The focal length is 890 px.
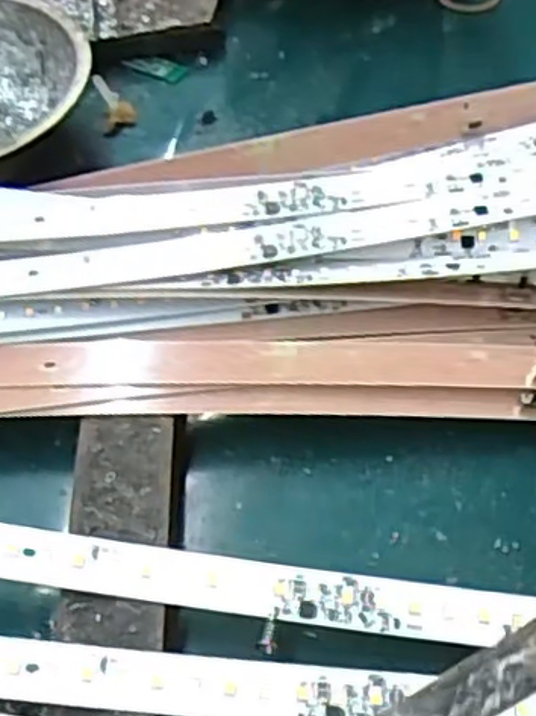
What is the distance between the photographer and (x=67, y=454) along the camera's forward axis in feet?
1.02

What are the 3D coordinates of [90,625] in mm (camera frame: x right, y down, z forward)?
(-51, 77, 248)

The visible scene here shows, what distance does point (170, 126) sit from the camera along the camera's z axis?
42.4 centimetres

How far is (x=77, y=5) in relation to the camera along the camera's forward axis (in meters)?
0.47

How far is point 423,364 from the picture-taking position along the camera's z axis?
0.31 m

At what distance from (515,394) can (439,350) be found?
1.15 inches

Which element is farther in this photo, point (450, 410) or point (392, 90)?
point (392, 90)

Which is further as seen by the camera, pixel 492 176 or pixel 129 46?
pixel 129 46

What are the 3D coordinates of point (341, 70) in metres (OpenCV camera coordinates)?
(0.034, -0.137, 0.447)

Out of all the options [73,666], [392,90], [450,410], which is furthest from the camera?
[392,90]

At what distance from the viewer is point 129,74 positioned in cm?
44.8

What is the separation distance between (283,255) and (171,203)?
4.7cm

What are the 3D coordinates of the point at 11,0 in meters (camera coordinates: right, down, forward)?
(-0.120, -0.166, 0.426)

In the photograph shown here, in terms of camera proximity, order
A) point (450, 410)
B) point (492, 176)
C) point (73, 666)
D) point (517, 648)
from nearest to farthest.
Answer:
point (517, 648) → point (73, 666) → point (450, 410) → point (492, 176)

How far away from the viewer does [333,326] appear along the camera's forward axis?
32.2cm

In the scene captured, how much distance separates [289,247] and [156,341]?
0.06 meters

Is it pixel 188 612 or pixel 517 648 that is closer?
pixel 517 648

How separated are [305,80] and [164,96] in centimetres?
6.7

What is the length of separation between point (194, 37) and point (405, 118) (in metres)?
0.13

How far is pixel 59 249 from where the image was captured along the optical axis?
322 mm

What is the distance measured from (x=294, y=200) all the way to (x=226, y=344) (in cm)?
6.2

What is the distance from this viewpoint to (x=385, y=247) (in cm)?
32.4

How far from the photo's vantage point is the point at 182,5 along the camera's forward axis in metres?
0.47
